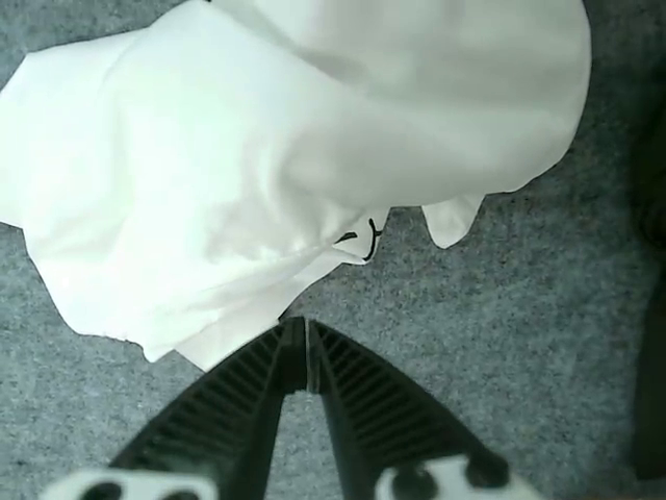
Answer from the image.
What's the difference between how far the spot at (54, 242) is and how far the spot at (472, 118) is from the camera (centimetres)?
Something like 3.6 centimeters.
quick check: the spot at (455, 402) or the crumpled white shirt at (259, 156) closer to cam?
The crumpled white shirt at (259, 156).
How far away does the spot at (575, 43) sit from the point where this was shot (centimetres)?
I'd say 14.7 centimeters.
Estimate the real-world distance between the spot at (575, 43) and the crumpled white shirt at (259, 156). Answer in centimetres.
approx 10.5 centimeters
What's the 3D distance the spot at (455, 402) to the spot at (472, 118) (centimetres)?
Best guess: 13.7 centimeters.
